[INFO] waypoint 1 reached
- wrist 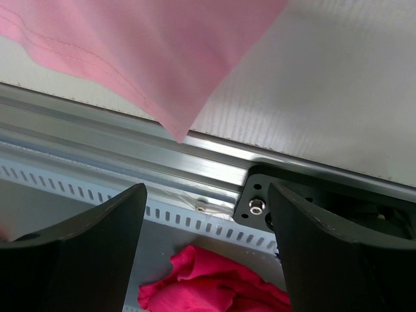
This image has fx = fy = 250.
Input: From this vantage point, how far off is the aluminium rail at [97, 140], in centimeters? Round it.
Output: around 21 cm
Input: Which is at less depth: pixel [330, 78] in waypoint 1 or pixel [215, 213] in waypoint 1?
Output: pixel [330, 78] in waypoint 1
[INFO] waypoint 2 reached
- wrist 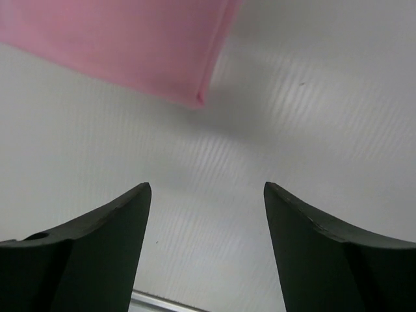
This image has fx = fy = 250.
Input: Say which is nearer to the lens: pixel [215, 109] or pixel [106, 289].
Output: pixel [106, 289]
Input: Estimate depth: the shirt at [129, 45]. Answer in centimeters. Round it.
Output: around 19 cm
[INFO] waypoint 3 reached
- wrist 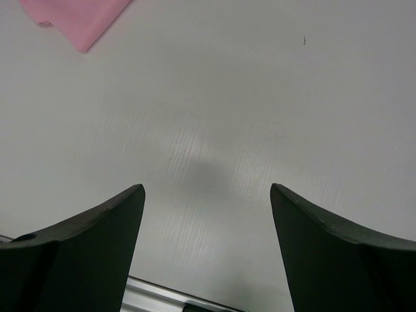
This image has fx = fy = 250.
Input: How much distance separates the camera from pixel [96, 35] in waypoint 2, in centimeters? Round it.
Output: around 19 cm
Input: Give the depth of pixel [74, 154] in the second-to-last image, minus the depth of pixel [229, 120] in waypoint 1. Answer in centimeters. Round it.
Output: 5 cm
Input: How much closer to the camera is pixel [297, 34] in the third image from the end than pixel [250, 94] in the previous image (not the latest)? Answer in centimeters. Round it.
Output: 7 cm
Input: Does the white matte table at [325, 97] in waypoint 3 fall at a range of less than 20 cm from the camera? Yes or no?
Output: no
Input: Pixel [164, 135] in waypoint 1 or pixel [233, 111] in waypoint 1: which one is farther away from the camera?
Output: pixel [164, 135] in waypoint 1
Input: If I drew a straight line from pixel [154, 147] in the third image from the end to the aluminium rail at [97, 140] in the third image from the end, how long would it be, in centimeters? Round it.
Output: around 5 cm
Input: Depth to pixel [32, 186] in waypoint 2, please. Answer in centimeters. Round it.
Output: around 24 cm
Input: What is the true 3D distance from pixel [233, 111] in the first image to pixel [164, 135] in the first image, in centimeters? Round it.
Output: around 6 cm
